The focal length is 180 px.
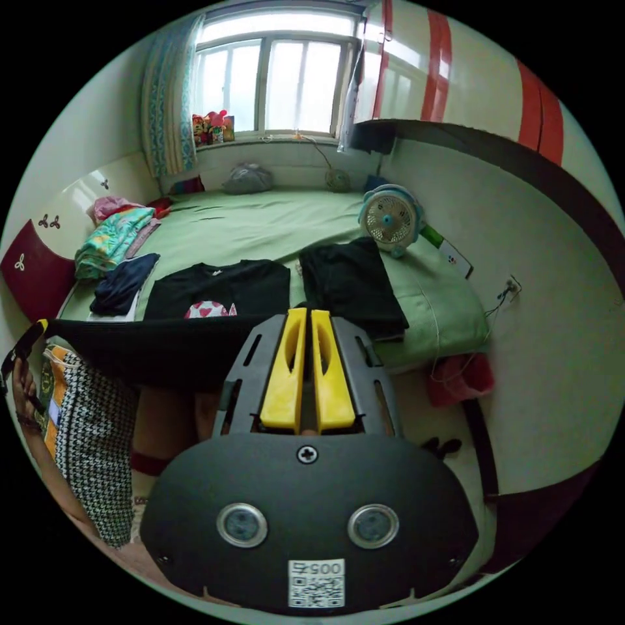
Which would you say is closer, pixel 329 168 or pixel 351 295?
pixel 351 295

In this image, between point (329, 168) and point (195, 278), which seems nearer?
point (195, 278)

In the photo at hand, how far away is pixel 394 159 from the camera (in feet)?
3.981

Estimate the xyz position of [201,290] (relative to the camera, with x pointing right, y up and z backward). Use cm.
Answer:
(-37.9, 8.7, -54.0)

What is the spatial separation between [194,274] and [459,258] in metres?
1.342

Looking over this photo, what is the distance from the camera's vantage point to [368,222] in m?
0.746

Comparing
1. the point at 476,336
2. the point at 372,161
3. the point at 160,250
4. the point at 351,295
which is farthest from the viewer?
the point at 372,161

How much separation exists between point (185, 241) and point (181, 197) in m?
1.006

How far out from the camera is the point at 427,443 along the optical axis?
706 mm

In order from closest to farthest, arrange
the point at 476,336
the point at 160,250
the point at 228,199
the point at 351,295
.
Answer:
the point at 351,295 → the point at 476,336 → the point at 160,250 → the point at 228,199

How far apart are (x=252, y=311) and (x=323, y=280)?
0.734 ft

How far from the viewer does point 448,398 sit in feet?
2.327

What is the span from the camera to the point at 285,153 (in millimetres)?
1217

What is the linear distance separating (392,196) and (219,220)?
3.035 ft

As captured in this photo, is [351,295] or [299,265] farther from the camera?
[299,265]

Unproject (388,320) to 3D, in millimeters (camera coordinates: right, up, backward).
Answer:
(196, -12, -455)

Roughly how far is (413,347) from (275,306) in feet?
1.455

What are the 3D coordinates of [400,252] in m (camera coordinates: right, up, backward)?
(0.383, 0.282, -0.728)

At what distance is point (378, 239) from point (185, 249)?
0.891 meters

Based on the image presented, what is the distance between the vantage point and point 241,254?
0.682 metres

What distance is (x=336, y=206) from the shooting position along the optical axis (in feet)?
3.688

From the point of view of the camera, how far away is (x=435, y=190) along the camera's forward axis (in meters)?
0.904

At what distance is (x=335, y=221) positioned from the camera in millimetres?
951
